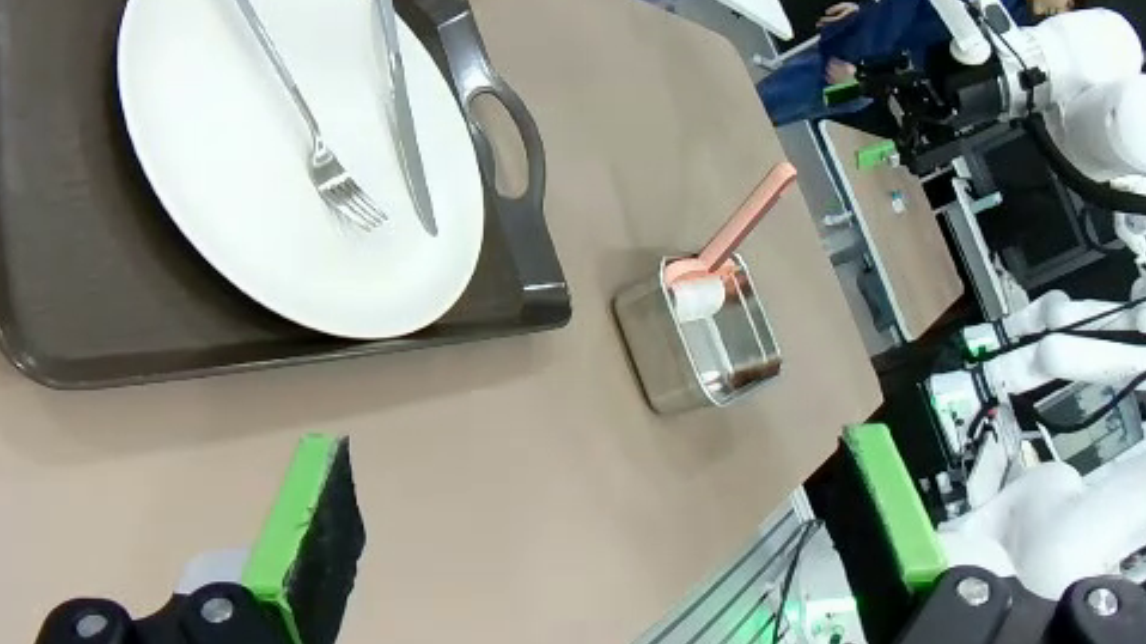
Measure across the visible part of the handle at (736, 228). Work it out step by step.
Physical size: about 10.8 cm
Endpoints: (703, 267), (791, 165)
Size in pixels = sqrt((791 - 703)^2 + (267 - 165)^2) = 135 px
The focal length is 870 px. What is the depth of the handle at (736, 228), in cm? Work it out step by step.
Depth = focal length * physical size / size in pixels = 870 * 10.8 / 135 = 69.6 cm
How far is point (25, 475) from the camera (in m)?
0.276
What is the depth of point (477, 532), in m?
0.464
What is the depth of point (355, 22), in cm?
53.5
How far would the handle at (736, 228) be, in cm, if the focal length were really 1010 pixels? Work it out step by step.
Depth = focal length * physical size / size in pixels = 1010 * 10.8 / 135 = 80.8 cm
